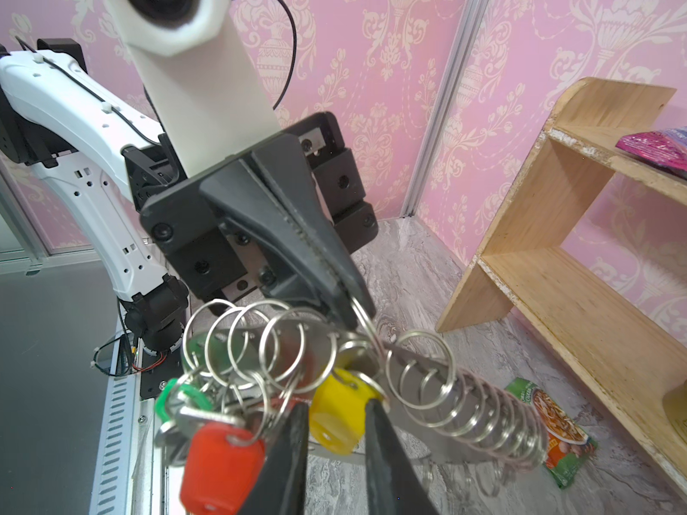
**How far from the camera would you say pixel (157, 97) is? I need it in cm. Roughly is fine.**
11 cm

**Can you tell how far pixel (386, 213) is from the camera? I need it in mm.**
1024 mm

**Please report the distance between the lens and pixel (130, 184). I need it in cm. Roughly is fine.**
25 cm

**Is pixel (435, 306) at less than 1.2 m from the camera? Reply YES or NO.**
YES

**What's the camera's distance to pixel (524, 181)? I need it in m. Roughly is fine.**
0.43 m

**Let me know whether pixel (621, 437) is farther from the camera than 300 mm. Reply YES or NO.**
YES

